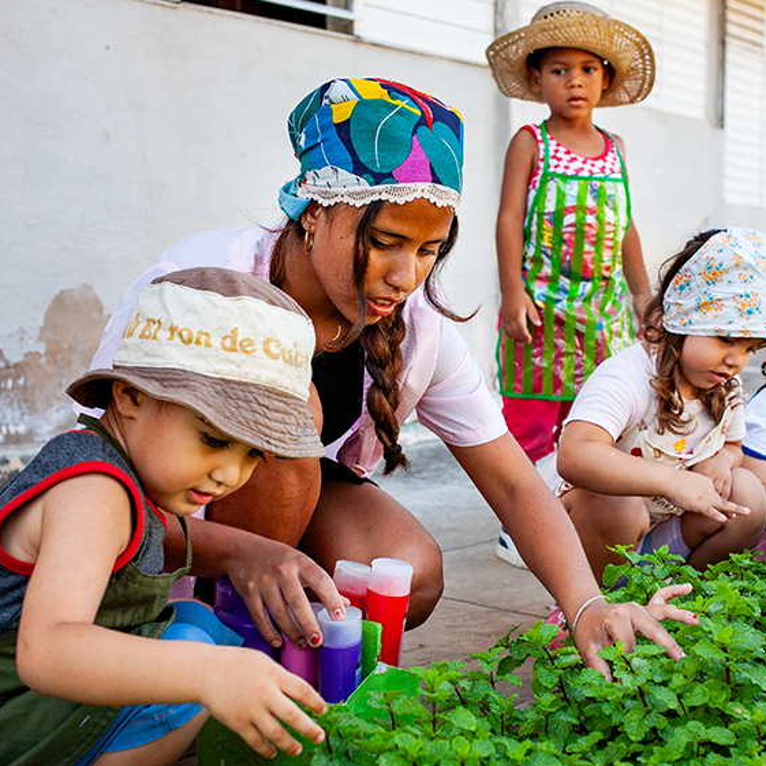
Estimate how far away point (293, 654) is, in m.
1.972
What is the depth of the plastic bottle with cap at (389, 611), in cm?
220.3
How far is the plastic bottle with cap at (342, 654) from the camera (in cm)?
195.0
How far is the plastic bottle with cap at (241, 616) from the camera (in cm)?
215.0
